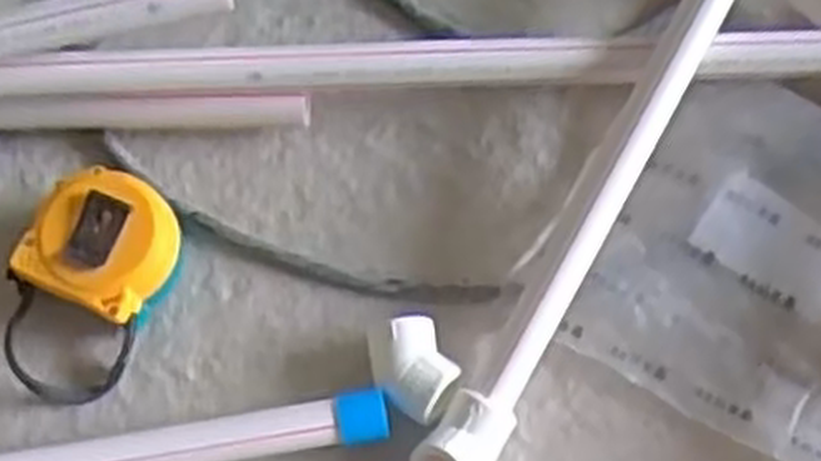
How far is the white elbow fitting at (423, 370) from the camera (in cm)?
49.5
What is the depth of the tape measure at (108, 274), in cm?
50.8
